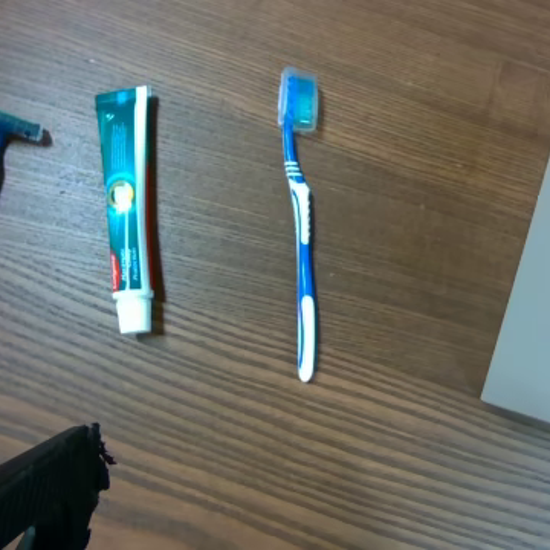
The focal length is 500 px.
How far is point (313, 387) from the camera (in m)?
0.292
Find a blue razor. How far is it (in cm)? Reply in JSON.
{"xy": [3, 127], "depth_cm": 28.0}
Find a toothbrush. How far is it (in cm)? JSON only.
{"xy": [300, 83], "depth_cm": 30.3}
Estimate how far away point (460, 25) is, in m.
0.333
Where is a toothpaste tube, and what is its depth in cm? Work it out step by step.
Position in the image: (122, 106)
Opposite edges: (123, 91), (125, 333)
Apparent size = sqrt((125 - 123)^2 + (333 - 91)^2) = 242 px
Actual size ≈ 14.2 cm
Depth = focal length * actual size / apparent size = 500 * 14.2 / 242 = 29.3 cm
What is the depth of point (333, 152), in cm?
31.0
